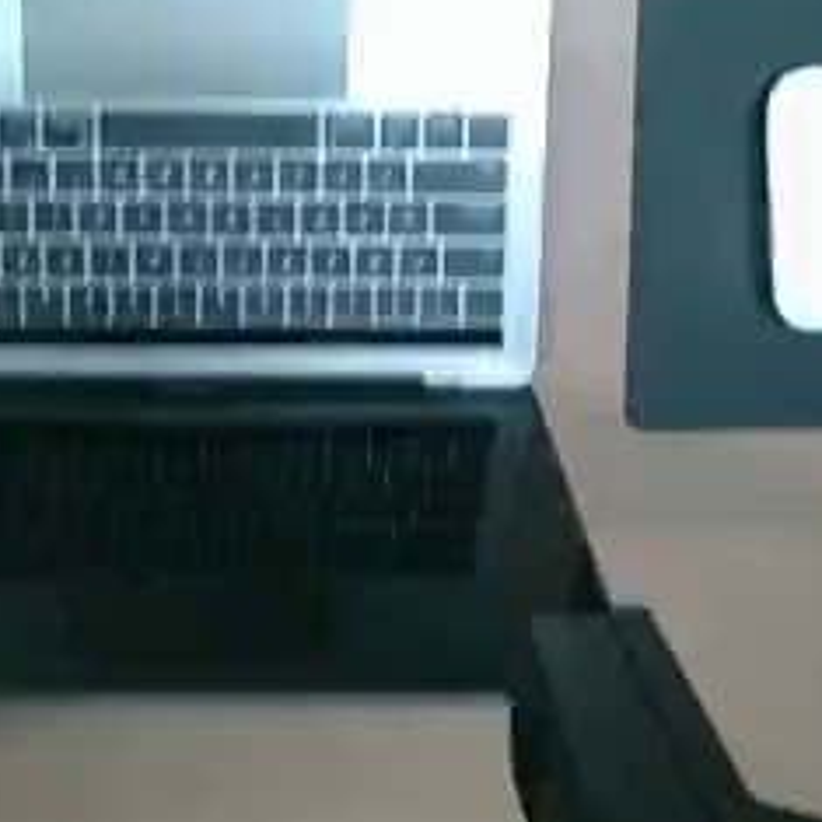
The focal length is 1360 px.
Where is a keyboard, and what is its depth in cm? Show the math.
Location: (15, 222)
Endpoints: (186, 112), (188, 339)
Span in pixels = sqrt((188 - 186)**2 + (339 - 112)**2) = 227 px
Physical span ~ 9.9 cm
Depth = focal length * physical span / span in pixels = 1360 * 9.9 / 227 = 59.3 cm
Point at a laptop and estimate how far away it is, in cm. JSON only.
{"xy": [187, 169], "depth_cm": 57.7}
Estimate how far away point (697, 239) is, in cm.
59.1
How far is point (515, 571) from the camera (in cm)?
46.1
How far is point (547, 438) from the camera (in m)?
0.553
